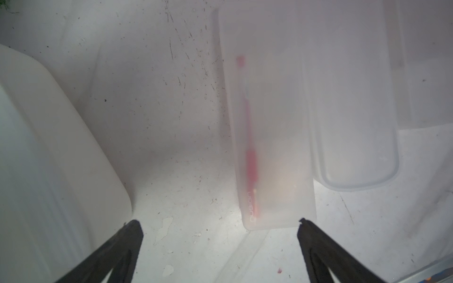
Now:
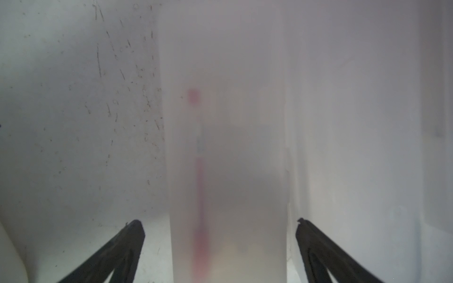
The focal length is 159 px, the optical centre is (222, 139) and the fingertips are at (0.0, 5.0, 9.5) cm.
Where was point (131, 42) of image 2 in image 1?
[192, 34]
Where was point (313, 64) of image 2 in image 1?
[316, 32]
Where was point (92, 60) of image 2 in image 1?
[166, 49]
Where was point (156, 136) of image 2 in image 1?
[212, 95]
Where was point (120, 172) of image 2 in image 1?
[189, 122]
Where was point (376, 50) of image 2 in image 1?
[358, 19]
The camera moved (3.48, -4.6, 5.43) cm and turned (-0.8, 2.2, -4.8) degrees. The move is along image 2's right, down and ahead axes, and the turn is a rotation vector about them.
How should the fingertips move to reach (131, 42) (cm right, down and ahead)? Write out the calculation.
Same point in image 1: (192, 34)
Lens distortion: small
Corrected for the turn = (192, 34) rotated by (0.8, -2.2, 4.8) degrees = (194, 28)
Disparity in x = 194 - 131 = 63 px
Pixels from centre = 194 - 222 = -28 px
Depth = (focal length × move right - pixels from centre × move ahead) / disparity = (159 × 3.48 - (-28) × 5.43) / 63 = (553.32 - (-152.04)) / 63 = 705.36 / 63 = 11.2 cm
Right of the camera ≈ -6.5 cm
Down from the camera ≈ -6.4 cm
From the fingertips = (right, down, depth) - fingertips = (-6.5, -6.4, 11.2) - (0.0, 5.0, 9.5) = (-6.5, -11.4, 1.7) cm
Is that point where the fingertips would close? no
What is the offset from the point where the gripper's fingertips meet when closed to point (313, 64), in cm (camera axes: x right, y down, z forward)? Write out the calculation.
Same point in image 1: (316, 32)
Lens distortion: small, but non-square pixels can throw off triangulation
Depth by eye ≈ 10.5 cm
Right of the camera ≈ 6.0 cm
Down from the camera ≈ -4.6 cm
From the fingertips = (right, down, depth) - fingertips = (6.0, -4.6, 10.5) - (0.0, 5.0, 9.5) = (6.0, -9.6, 1.0) cm
Is that point where the fingertips would close? no
